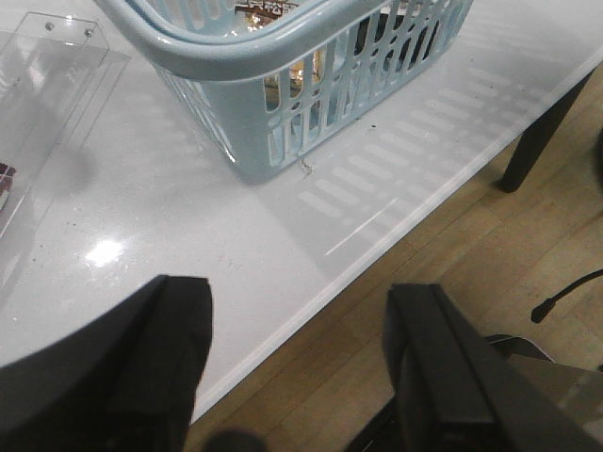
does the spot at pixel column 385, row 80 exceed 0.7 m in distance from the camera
no
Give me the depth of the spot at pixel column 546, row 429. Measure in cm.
It's about 6.8 cm away.
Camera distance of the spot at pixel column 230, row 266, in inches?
14.7 in from the camera.
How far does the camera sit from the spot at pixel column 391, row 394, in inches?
Maybe 40.3 in.
